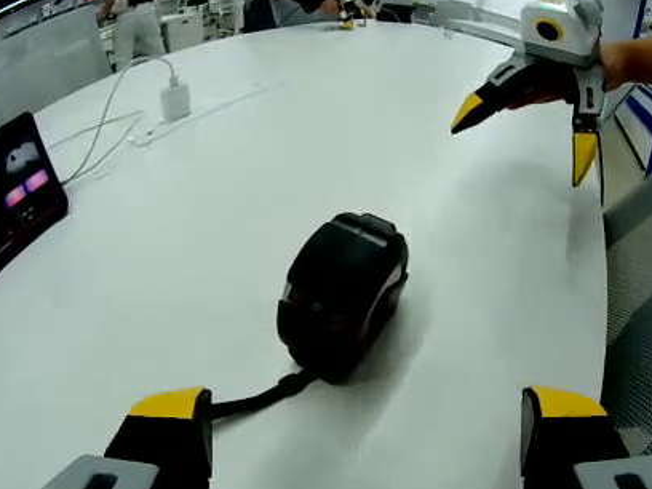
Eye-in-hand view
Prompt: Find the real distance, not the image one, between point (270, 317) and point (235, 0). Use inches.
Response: ~208.9 inches

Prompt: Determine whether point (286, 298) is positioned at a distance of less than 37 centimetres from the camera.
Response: yes

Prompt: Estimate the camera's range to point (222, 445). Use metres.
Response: ~0.161 metres

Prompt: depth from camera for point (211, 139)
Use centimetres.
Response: ~42.0 centimetres

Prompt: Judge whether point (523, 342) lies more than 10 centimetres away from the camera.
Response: yes

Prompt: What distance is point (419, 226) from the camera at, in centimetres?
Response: ~29.9 centimetres

